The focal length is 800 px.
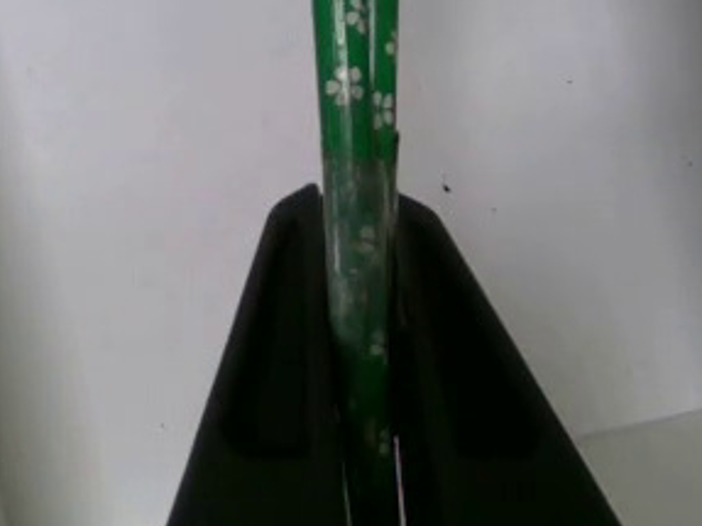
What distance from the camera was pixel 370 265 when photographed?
0.315 feet

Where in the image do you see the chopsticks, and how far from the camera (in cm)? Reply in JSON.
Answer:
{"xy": [358, 165], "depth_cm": 9.2}

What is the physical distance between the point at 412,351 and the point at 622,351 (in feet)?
0.586

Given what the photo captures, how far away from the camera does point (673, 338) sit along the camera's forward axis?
0.259m

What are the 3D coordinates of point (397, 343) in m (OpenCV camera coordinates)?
(0.005, 0.010, 0.101)

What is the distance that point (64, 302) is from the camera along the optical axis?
0.799 ft

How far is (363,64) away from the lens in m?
0.089

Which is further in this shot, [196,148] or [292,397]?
[196,148]

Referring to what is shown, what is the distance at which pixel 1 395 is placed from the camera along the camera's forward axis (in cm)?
24.0

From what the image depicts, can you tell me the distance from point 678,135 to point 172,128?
0.159 m

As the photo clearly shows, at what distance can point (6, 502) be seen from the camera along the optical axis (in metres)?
0.238

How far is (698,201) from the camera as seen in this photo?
258 mm

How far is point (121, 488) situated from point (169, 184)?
9.6 cm

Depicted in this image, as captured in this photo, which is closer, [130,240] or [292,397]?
[292,397]

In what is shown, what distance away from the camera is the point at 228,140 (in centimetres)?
24.7

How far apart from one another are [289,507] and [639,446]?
19.0 centimetres

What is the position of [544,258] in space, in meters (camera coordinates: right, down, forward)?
(0.059, -0.002, 0.255)
